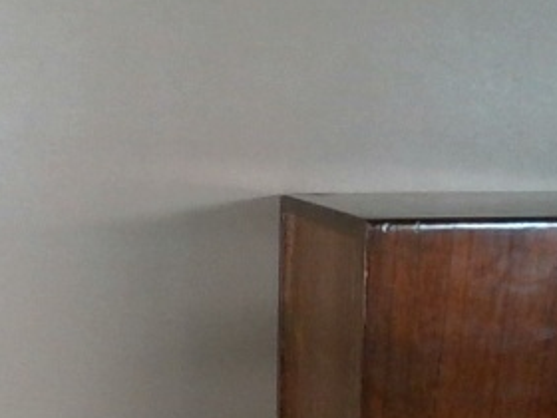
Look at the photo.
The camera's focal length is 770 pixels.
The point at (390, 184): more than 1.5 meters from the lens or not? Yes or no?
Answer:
No
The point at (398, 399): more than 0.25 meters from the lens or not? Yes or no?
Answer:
Yes
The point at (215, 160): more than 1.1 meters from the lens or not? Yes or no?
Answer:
No
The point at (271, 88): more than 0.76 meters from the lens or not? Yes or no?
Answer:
No
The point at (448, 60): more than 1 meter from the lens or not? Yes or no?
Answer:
No
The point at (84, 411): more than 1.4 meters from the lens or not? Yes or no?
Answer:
No
